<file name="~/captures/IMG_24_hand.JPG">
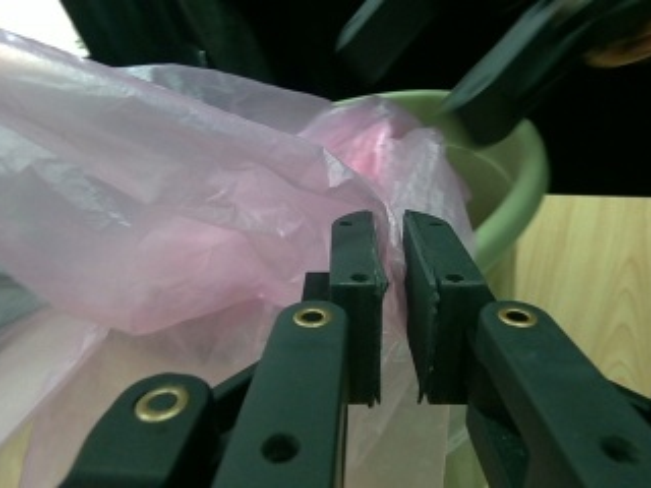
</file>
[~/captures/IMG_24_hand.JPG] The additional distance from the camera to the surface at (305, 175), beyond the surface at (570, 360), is 8 centimeters.
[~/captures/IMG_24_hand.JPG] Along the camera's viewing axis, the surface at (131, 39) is 214 centimeters out.
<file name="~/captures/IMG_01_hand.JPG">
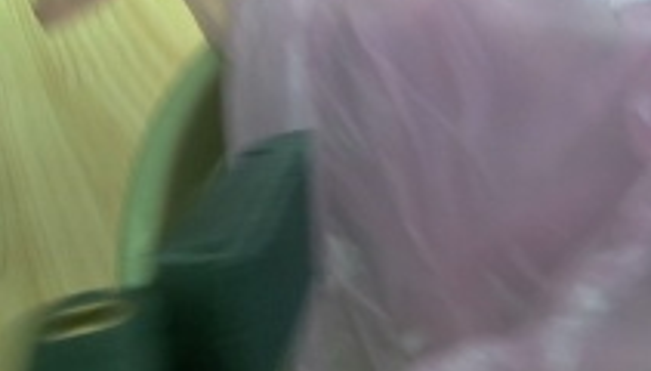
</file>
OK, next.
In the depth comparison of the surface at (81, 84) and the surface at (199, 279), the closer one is the surface at (199, 279).
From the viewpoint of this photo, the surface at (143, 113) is 42 centimeters away.
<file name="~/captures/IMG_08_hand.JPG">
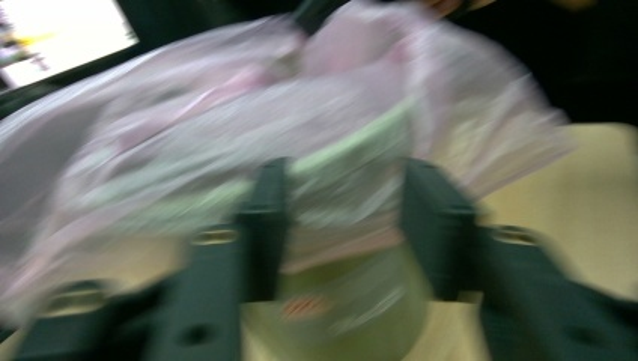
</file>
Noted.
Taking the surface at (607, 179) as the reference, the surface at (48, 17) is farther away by 120 centimeters.
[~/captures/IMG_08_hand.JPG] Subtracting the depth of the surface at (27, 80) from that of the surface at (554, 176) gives -115 centimeters.
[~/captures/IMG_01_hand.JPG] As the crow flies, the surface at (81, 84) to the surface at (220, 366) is 38 centimeters.
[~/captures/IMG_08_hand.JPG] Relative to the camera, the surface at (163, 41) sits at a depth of 212 centimeters.
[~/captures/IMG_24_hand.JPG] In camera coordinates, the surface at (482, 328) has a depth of 7 centimeters.
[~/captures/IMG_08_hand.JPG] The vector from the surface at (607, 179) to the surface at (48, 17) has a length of 210 centimeters.
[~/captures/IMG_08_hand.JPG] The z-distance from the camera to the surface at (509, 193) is 35 centimeters.
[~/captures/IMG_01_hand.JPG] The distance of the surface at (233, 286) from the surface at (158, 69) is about 39 centimeters.
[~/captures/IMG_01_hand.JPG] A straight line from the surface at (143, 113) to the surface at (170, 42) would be 6 centimeters long.
